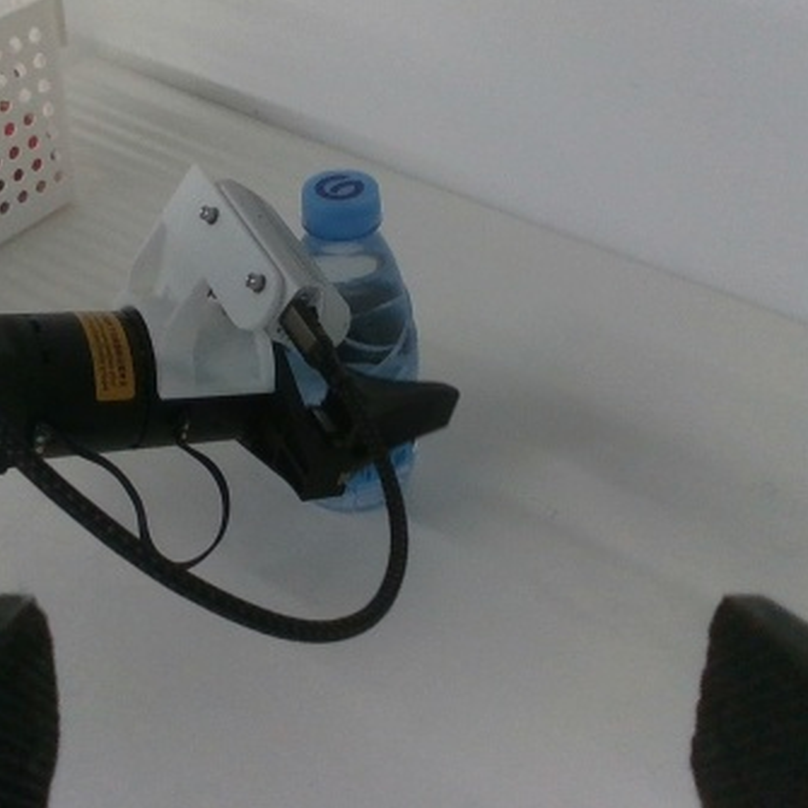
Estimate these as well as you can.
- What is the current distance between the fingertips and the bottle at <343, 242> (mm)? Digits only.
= 309
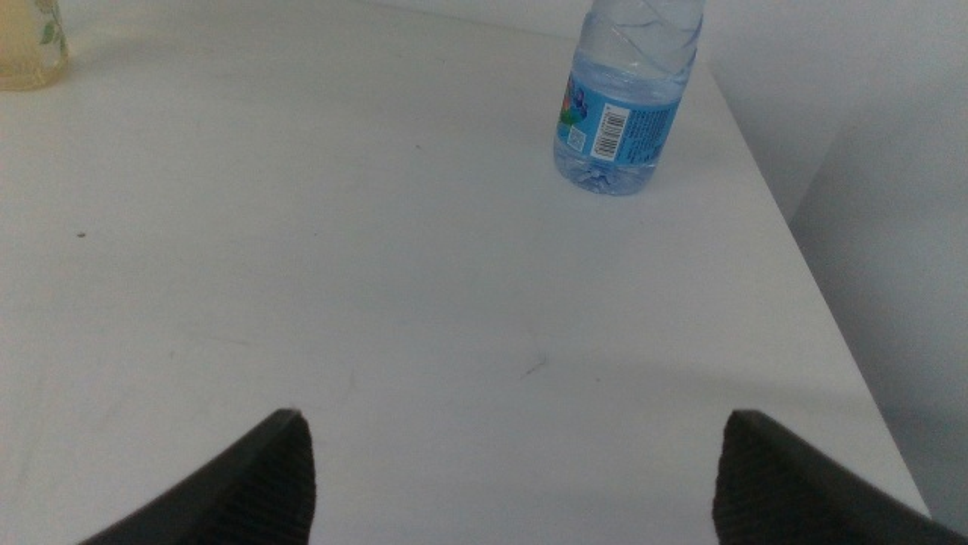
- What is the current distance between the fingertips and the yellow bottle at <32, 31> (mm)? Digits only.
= 412
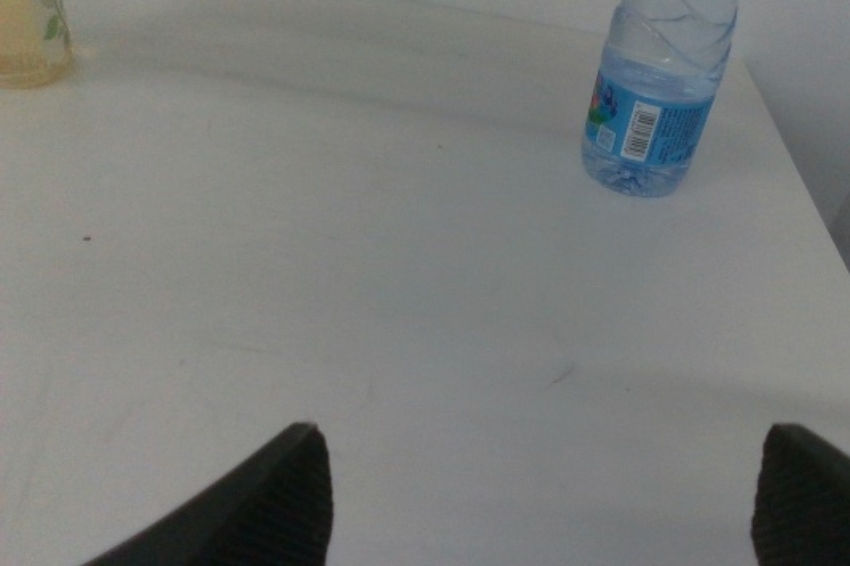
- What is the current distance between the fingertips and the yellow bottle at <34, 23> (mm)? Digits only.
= 414
